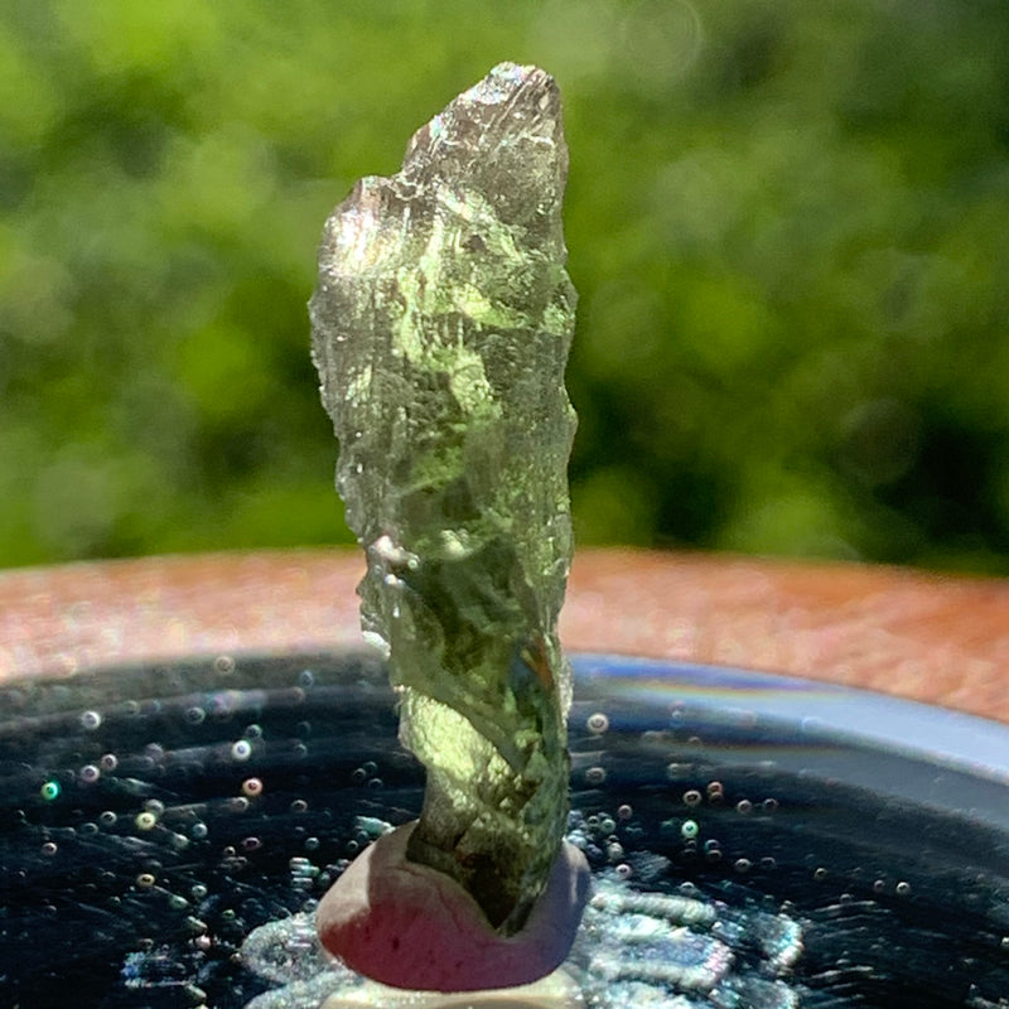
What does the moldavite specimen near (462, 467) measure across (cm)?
0.6 cm
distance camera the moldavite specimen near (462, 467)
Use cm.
7.3 cm
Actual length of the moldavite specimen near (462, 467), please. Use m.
0.024 m
